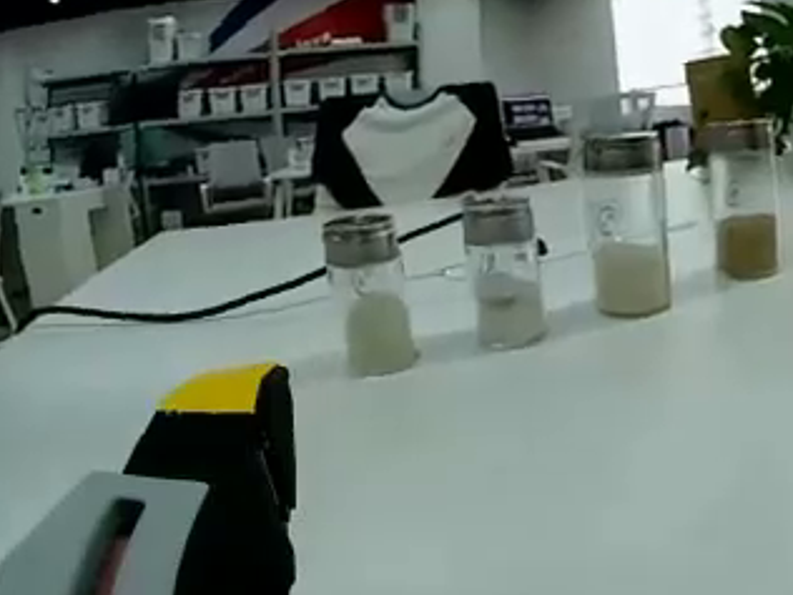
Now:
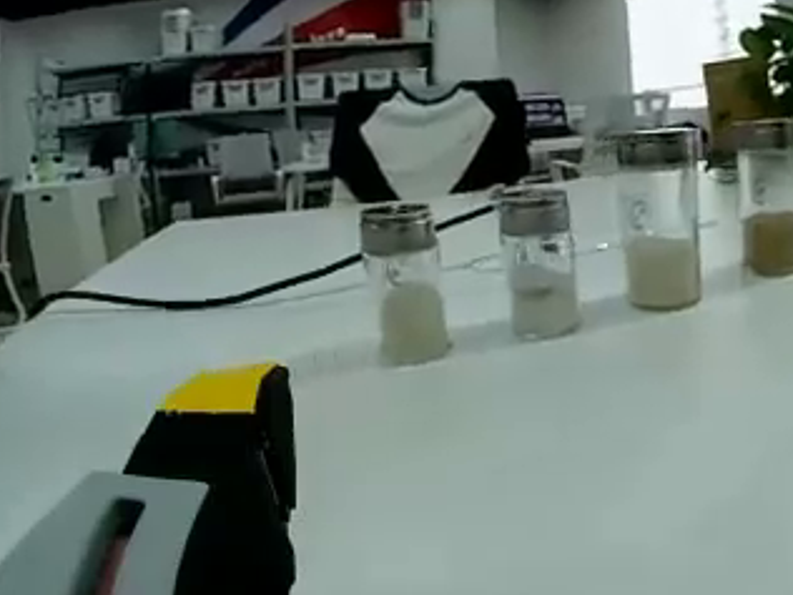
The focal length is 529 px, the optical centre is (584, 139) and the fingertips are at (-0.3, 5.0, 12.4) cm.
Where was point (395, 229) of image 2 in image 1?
[358, 241]
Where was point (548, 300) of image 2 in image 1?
[513, 309]
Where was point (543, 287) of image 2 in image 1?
[508, 296]
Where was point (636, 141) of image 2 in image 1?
[602, 147]
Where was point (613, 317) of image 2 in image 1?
[582, 324]
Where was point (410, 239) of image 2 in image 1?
[373, 251]
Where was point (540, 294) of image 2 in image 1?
[505, 304]
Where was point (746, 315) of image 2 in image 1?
[720, 320]
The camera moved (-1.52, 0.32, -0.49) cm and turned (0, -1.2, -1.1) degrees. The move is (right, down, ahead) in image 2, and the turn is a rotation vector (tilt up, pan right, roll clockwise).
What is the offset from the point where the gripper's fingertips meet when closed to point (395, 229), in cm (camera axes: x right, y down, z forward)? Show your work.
Same point in image 1: (358, 241)
Lens distortion: too large to triangulate
Estimated depth ≈ 27.3 cm
Right of the camera ≈ -10.3 cm
Down from the camera ≈ 4.9 cm
Offset = (right, down, depth) − fingertips = (-10.3, 4.9, 27.3) − (-0.3, 5.0, 12.4) = (-10.0, -0.1, 14.9) cm
Would the fingertips close on that exact spot? no
